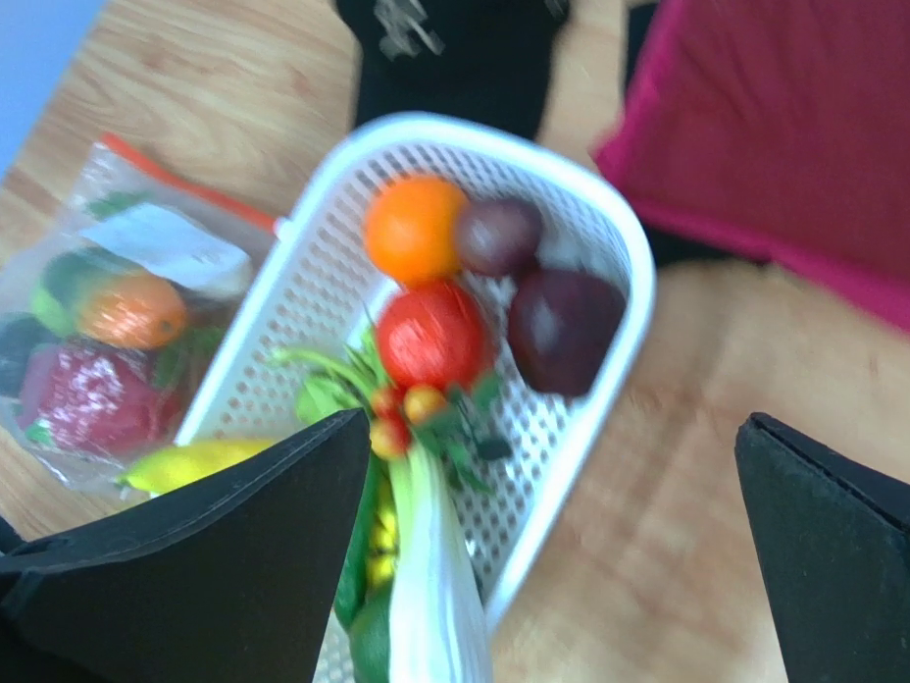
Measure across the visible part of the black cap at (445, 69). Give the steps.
Physical size ≈ 14.6 cm
Edge pixels: (362, 69), (550, 69)
Size in the image = 550 - 362 = 188 px
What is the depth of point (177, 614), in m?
0.08
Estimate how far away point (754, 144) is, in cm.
38.9
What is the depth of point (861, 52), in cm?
38.8
